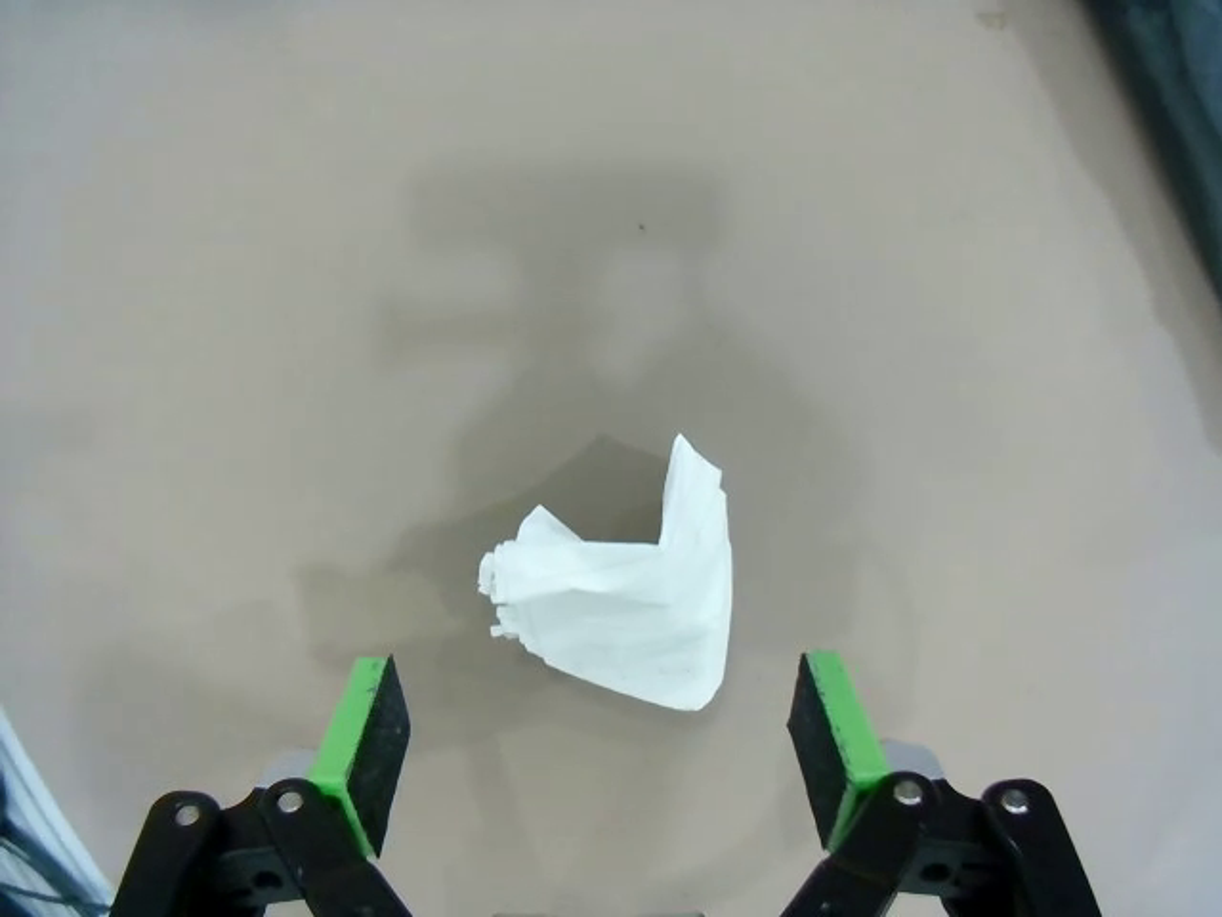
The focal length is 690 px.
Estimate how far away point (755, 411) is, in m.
0.18
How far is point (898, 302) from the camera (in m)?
0.18
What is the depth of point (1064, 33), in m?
0.16
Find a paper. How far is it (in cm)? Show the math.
Location: (631, 619)
Opposite edges: (480, 573), (730, 573)
Span in pixels = 730 - 480 = 250 px
Physical span ≈ 5.9 cm
Depth = focal length × physical span / span in pixels = 690 × 5.9 / 250 = 16.3 cm
